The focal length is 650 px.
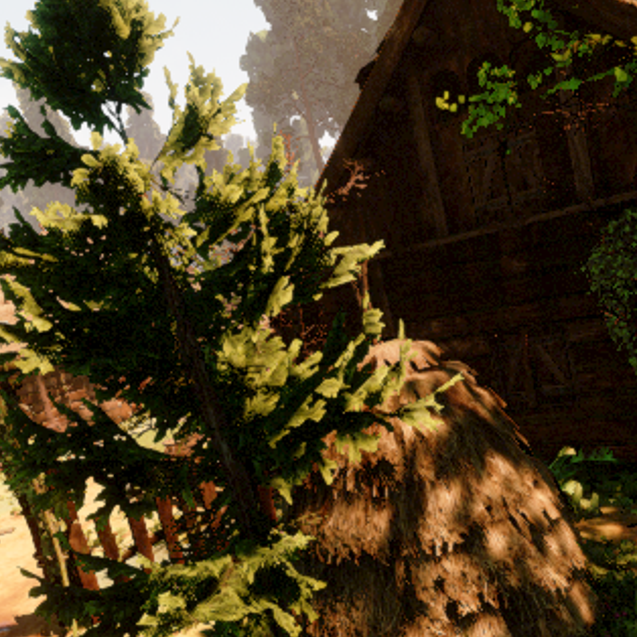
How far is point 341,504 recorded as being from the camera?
6090 millimetres

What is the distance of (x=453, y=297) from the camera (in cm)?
1014

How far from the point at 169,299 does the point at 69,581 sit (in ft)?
18.0

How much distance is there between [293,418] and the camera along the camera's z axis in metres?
4.39

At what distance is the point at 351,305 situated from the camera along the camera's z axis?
411 inches

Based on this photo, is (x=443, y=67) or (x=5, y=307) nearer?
(x=443, y=67)

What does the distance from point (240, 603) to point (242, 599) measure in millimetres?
375

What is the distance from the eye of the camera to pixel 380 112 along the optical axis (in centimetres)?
1054

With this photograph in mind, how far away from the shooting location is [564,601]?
606cm

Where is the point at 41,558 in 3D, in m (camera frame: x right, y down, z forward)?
(-3.64, 3.15, 8.09)

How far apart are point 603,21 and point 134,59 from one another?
6.27 meters

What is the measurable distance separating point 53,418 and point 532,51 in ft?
61.3

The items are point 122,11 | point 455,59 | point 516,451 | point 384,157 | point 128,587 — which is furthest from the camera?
point 384,157

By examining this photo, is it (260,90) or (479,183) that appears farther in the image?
(260,90)

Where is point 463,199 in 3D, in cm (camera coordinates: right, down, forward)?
(216, -177, 1015)

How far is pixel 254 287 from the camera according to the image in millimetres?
4313

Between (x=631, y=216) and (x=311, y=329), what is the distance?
522cm

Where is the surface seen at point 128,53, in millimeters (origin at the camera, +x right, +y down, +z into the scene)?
(-1366, -1873, 4687)

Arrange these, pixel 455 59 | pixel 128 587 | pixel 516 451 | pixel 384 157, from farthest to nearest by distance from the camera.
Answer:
pixel 384 157, pixel 455 59, pixel 516 451, pixel 128 587

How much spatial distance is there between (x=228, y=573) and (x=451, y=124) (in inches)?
308

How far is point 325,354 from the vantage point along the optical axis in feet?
15.6

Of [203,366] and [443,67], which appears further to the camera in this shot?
[443,67]

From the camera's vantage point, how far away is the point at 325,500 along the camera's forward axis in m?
6.22
